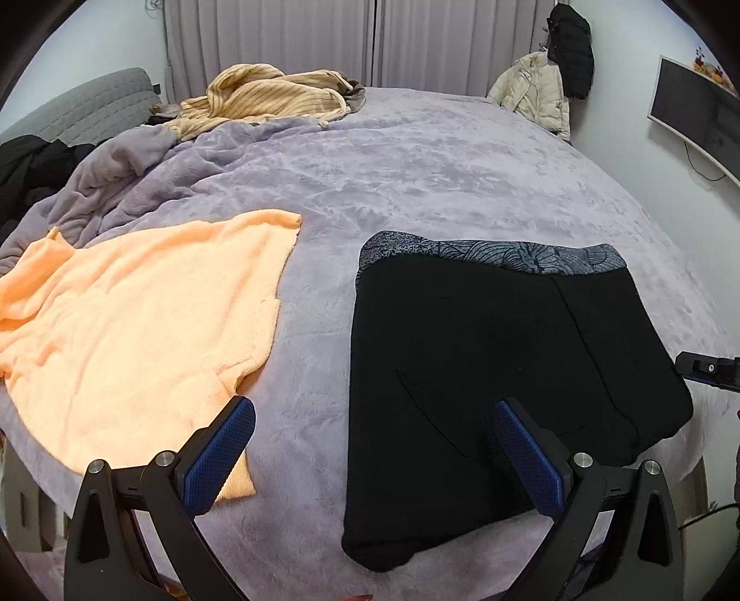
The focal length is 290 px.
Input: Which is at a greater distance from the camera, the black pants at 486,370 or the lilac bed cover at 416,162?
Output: lilac bed cover
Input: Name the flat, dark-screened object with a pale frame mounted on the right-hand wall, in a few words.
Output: a wall-mounted television
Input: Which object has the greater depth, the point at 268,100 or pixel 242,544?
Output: point at 268,100
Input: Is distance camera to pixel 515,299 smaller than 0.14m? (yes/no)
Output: no
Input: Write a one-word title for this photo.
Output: Laundry
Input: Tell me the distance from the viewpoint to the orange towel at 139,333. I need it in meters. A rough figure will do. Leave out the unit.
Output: 0.21
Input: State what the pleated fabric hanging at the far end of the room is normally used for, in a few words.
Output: covering a window
